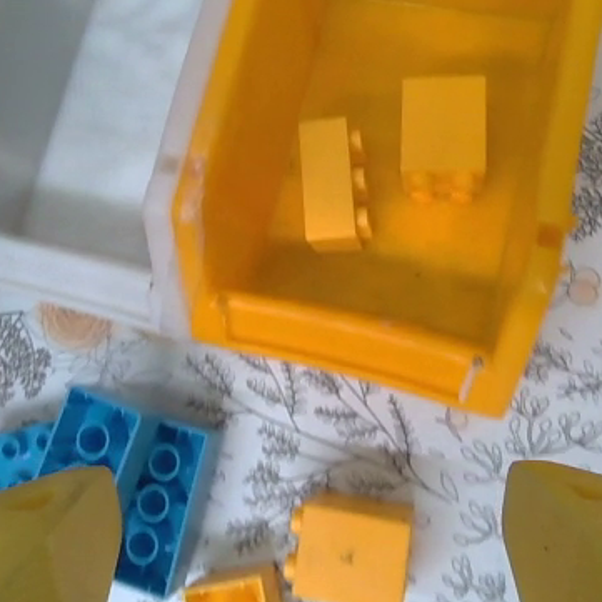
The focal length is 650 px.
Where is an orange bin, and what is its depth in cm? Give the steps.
Location: (566, 147)
Edges: (216, 58), (577, 152)
Size in pixels = sqrt((577 - 216)^2 + (152 - 58)^2) = 373 px
True size ≈ 12.0 cm
Distance from the camera = focal length * true size / size in pixels = 650 * 12.0 / 373 = 20.9 cm
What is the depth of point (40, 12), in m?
0.297
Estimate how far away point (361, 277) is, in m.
0.274
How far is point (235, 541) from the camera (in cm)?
26.4
